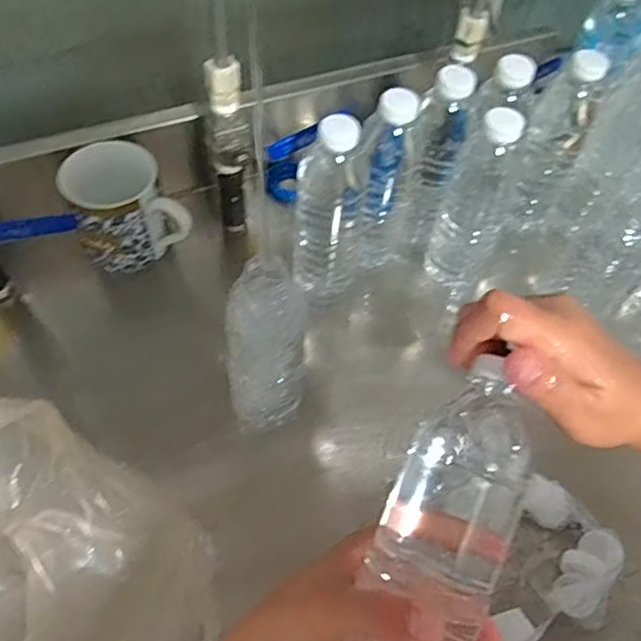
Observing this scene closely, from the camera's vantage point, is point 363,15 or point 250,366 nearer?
point 250,366

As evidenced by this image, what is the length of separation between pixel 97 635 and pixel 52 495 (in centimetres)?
10.7

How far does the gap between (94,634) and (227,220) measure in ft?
1.362

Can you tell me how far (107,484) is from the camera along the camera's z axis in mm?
476

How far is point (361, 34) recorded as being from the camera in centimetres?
75.8

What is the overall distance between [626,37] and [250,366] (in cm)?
66.2

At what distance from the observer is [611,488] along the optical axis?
577 mm

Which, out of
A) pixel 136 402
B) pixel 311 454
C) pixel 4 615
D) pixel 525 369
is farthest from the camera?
pixel 136 402

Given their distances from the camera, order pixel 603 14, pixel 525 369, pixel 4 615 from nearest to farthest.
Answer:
pixel 525 369
pixel 4 615
pixel 603 14

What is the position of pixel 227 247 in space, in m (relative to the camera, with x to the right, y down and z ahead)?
(-0.107, -0.084, 0.728)

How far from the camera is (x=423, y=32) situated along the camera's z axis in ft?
2.653

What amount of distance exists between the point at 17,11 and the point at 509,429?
61.0 cm

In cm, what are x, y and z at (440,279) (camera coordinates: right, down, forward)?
(12.6, -4.3, 66.3)

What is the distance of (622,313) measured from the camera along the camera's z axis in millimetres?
672

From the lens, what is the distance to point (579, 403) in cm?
30.4

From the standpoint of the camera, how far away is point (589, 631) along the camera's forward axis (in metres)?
0.493

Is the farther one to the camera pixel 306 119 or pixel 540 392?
pixel 306 119

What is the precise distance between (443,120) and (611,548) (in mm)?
391

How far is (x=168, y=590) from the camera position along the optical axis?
0.461m

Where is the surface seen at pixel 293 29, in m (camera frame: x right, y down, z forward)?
(-0.032, -0.340, 0.738)

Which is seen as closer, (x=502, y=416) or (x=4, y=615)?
(x=502, y=416)

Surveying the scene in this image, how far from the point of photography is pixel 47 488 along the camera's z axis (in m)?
0.480

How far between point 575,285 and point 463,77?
0.293m
